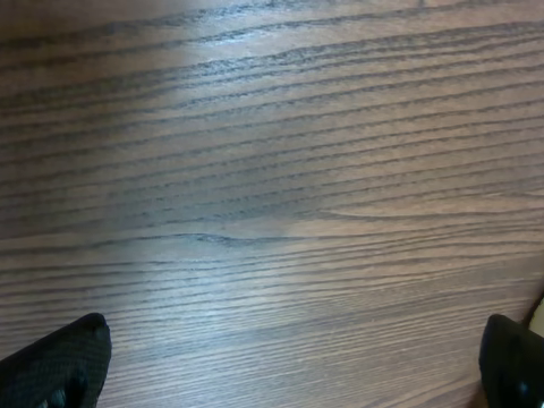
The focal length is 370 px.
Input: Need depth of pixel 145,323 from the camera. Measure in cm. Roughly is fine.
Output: 19
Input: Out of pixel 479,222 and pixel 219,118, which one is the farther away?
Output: pixel 479,222
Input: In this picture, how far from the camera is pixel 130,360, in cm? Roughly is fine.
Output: 20
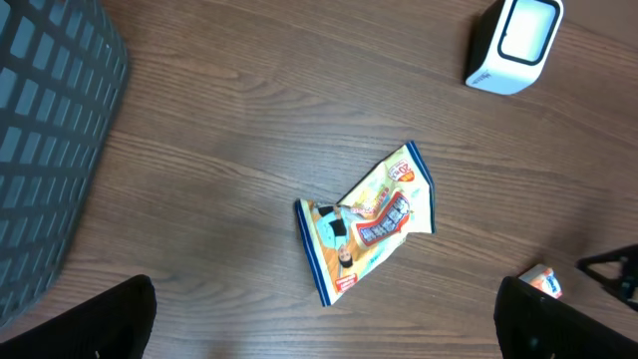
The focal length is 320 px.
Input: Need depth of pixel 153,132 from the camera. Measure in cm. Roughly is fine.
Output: 42
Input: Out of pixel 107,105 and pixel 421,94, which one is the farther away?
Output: pixel 421,94
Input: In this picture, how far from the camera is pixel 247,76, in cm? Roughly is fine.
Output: 45
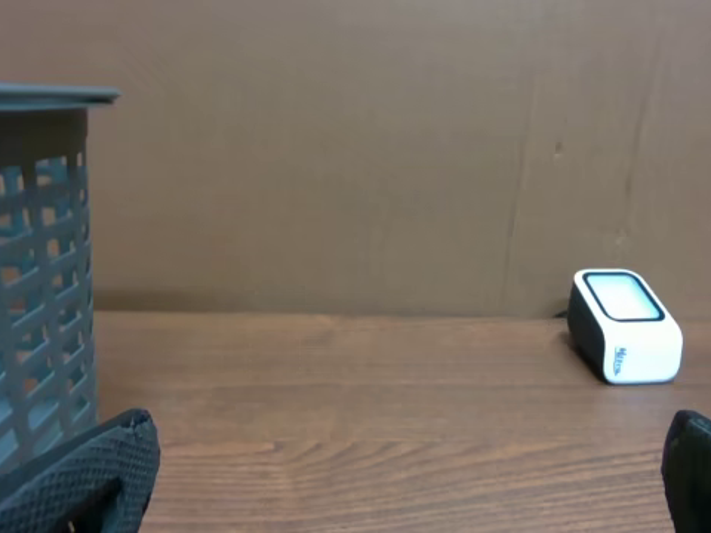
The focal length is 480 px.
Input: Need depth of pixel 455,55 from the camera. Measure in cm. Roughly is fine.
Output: 54
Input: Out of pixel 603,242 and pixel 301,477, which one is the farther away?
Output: pixel 603,242
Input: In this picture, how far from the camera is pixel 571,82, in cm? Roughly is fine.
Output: 54
